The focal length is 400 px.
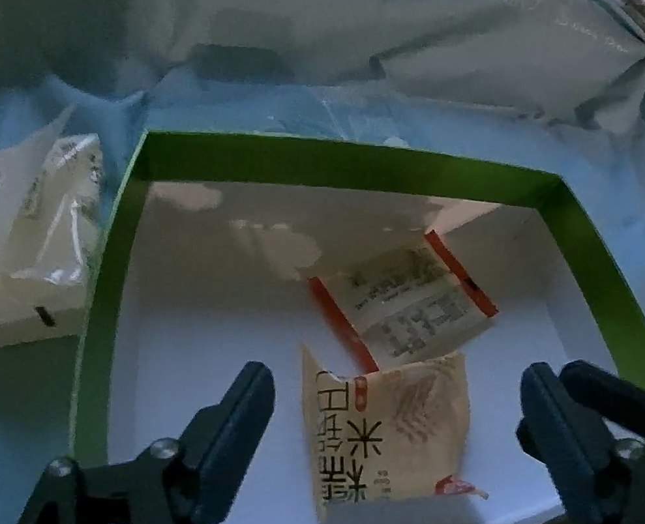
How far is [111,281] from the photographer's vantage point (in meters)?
0.152

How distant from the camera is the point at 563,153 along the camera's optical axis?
0.390 meters

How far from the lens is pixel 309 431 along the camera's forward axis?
0.168m

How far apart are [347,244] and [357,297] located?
0.118 feet

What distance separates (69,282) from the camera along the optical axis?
0.523ft

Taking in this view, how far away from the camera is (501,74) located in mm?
429

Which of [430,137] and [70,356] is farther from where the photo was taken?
[430,137]

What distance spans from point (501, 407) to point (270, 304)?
0.142m

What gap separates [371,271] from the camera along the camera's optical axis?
0.766ft

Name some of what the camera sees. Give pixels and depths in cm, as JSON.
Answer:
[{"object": "green-rimmed white box", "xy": [596, 243], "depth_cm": 20.2}, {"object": "beige rice-snack packet", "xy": [388, 425], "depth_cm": 15.8}, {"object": "red-edged packet", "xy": [407, 308], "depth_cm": 22.0}]

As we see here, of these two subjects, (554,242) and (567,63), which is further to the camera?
(567,63)

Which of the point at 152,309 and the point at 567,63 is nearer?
the point at 152,309

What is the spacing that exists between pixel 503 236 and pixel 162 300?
0.745 feet

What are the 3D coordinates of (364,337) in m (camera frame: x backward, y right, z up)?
(-0.211, 0.022, -0.041)

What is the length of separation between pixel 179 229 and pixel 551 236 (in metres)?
0.240

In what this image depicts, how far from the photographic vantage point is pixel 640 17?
1.443 ft

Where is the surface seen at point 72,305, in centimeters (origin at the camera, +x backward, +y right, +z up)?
(-16.7, -12.4, -2.0)

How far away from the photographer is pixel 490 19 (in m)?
0.401
